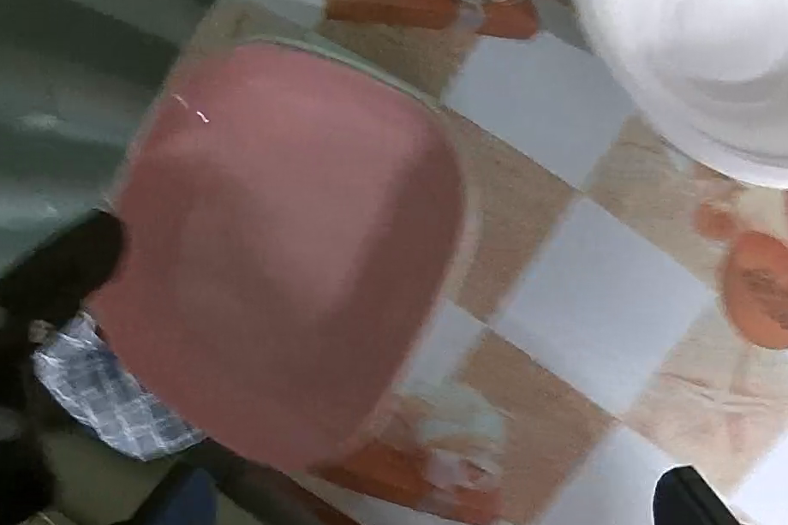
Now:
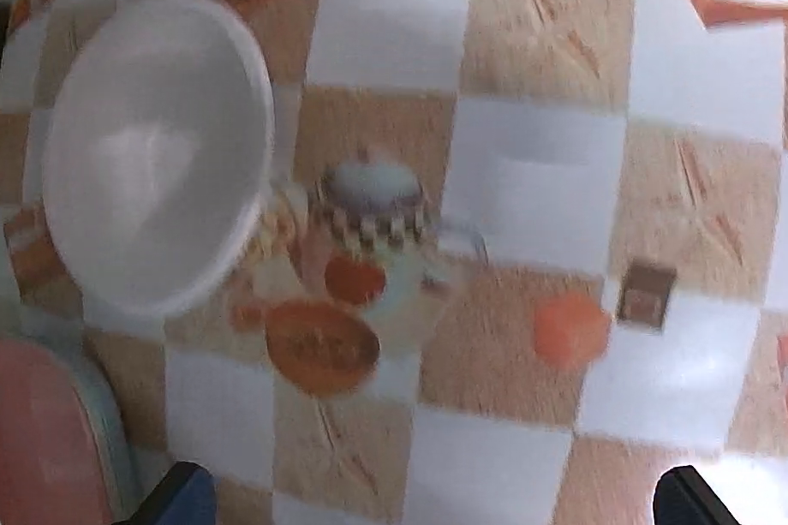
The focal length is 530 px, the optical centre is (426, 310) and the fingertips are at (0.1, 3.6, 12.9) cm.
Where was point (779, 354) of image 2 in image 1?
out of view
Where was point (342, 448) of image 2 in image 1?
[727, 402]
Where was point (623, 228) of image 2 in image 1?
out of view
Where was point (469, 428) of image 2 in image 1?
out of view
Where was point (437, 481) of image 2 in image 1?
out of view
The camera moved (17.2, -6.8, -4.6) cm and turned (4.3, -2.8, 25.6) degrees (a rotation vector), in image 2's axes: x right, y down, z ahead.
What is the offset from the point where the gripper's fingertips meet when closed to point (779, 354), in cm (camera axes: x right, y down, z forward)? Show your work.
In image 1: out of view, so can't triangulate
Depth by eye ≈ 17.2 cm
Right of the camera ≈ 13.7 cm
Down from the camera ≈ 1.7 cm
Offset = (right, down, depth) - fingertips = (13.7, 1.7, 17.2) - (0.1, 3.6, 12.9) = (13.6, -1.9, 4.3) cm
Between the fingers? no
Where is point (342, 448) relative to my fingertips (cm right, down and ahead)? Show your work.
In image 1: (727, 402)
Lens distortion: too large to triangulate
Depth by eye ≈ 22.0 cm
Right of the camera ≈ -3.6 cm
Down from the camera ≈ 5.9 cm
Offset = (right, down, depth) - fingertips = (-3.6, 5.9, 22.0) - (0.1, 3.6, 12.9) = (-3.7, 2.3, 9.1) cm
Between the fingers? no
